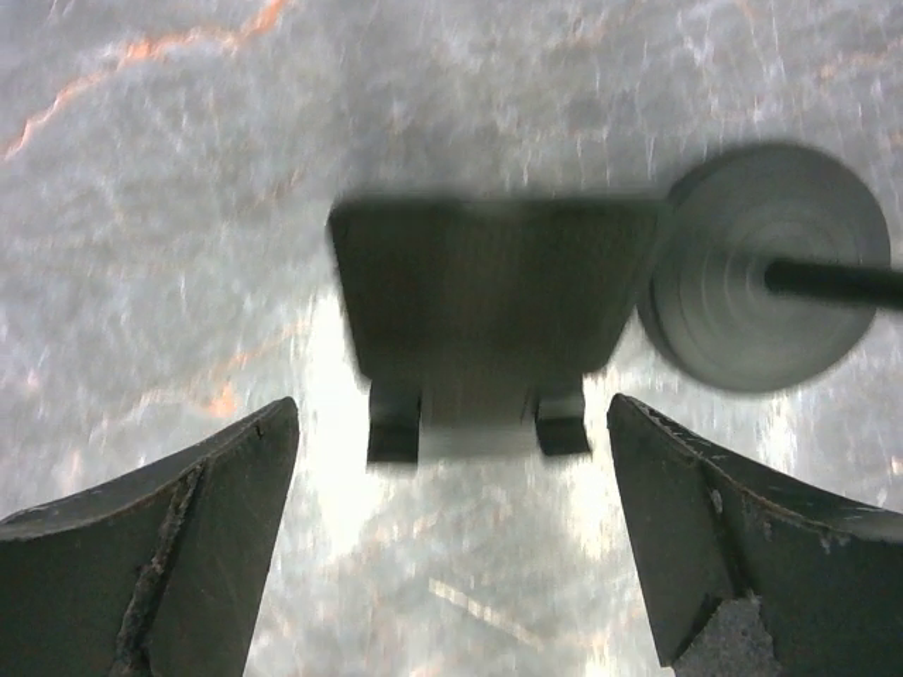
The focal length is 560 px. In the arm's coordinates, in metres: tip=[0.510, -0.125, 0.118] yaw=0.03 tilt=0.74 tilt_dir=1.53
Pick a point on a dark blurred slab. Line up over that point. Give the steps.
Dark blurred slab: pixel (487, 318)
Going straight down, the gripper lands at: (453, 406)
Gap right in the picture ≈ 0.007 m
Gap up in the picture ≈ 0.027 m
Picture right, in the arm's axes = (cos(yaw), sin(yaw)) = (cos(0.03), sin(0.03)) = (1.000, 0.030)
Picture up, in the arm's axes = (-sin(yaw), cos(yaw)) = (-0.030, 1.000)
Move = gap right * picture right + gap up * picture up = 0.007 * (1.000, 0.030) + 0.027 * (-0.030, 1.000) = (0.006, 0.027) m
New position = tip + move = (0.510, -0.125) + (0.006, 0.027) = (0.516, -0.098) m
Distance to move = sqrt(0.006^2 + 0.027^2) = 0.028 m
Already lined up (within 0.02 m)? 0.028 >= 0.02, so no
